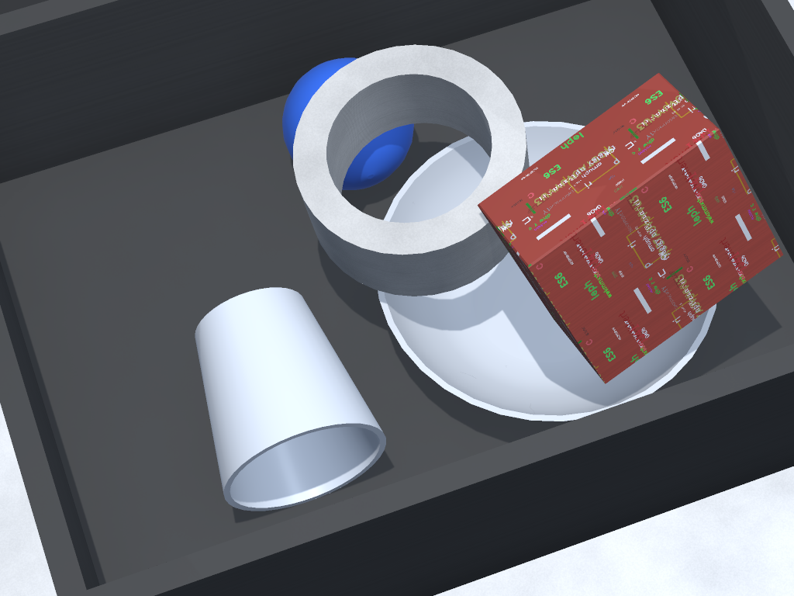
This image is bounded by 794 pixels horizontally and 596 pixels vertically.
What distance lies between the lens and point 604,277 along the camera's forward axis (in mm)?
794

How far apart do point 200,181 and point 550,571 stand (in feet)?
0.903

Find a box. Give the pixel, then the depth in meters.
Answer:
(633, 226), 0.784 meters

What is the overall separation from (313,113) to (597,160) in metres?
0.140

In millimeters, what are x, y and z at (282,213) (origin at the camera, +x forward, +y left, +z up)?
(951, 59, 44)

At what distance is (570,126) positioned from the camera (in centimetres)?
92.7

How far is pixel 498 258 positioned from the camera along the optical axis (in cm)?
86.0

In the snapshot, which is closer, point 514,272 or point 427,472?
point 427,472

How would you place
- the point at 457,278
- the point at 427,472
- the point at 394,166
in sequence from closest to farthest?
1. the point at 427,472
2. the point at 457,278
3. the point at 394,166

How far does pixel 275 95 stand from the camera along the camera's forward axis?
3.227 ft

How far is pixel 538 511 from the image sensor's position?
31.86 inches

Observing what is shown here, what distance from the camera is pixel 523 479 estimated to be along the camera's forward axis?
30.25 inches

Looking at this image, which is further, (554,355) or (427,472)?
(554,355)

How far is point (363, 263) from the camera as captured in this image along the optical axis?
84.1cm

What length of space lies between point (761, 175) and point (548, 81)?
0.420ft

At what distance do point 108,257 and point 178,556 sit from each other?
0.550 ft

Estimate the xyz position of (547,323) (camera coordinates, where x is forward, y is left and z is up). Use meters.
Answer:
(0.914, -0.074, -0.013)

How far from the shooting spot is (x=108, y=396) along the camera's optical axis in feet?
2.962
